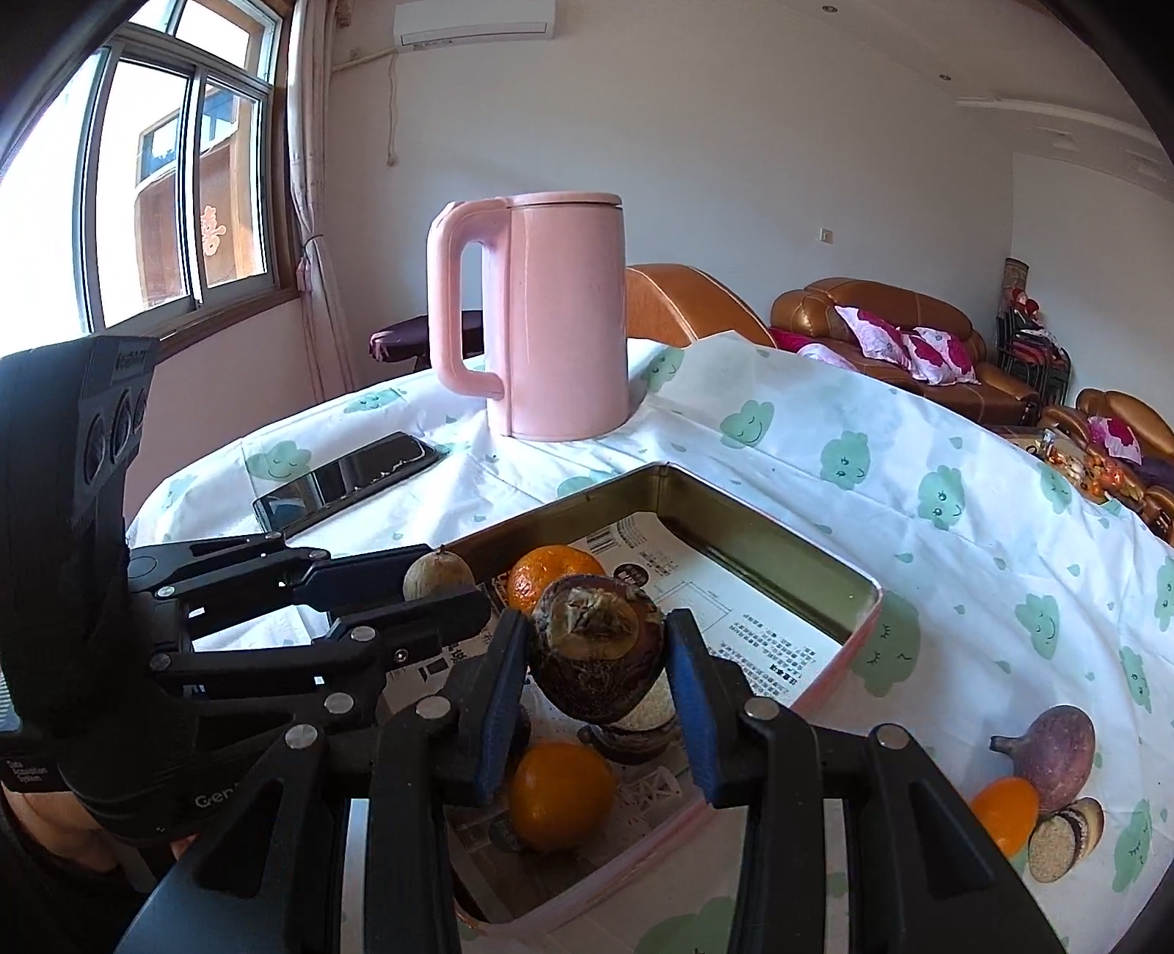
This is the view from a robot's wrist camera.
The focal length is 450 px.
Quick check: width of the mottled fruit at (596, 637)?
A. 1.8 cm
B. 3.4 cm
B
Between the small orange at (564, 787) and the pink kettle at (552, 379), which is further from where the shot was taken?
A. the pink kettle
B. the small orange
A
